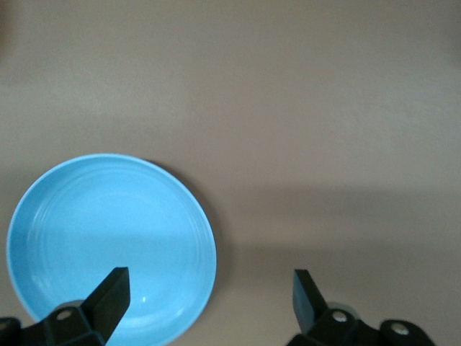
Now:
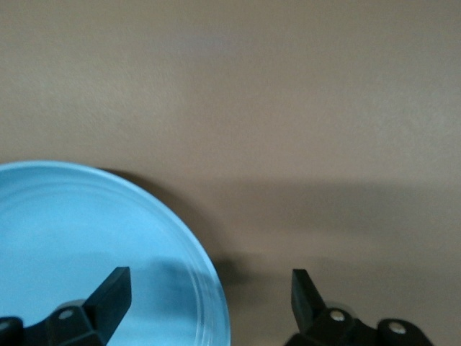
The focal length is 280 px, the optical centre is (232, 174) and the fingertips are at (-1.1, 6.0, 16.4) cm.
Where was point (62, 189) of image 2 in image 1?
[113, 173]
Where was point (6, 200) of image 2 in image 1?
[68, 185]
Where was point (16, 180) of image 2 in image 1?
[79, 168]
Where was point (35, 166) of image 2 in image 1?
[93, 158]
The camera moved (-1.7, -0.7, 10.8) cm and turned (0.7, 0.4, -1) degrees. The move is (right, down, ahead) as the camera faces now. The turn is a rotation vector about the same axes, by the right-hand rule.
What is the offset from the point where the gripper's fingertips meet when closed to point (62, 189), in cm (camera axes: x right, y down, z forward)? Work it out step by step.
Same point in image 1: (113, 173)
Lens distortion: small
Corrected for the turn = (113, 173) rotated by (-0.7, -0.4, 1) degrees = (111, 174)
Shift in x = 111 − 62 = 49 px
Pixels from centre = 111 − 232 = -121 px
Depth = (focal length × move right − pixels from centre × move ahead) / shift = (280 × (-1.7) − (-121) × 10.8) / 49 = (-476 − (-1306.8)) / 49 = 830.8 / 49 = 17.0 cm
Right of the camera = (x − centre x) × depth / focal length = (62 − 232) × 17.0 / 280 = -10.3 cm
Down from the camera = (y − centre y) × depth / focal length = (189 − 174) × 17.0 / 280 = 0.9 cm
From the fingertips = (right, down, depth) − fingertips = (-10.3, 0.9, 17.0) − (-1.1, 6.0, 16.4) = (-9.2, -5.1, 0.6) cm
Between the fingers? no
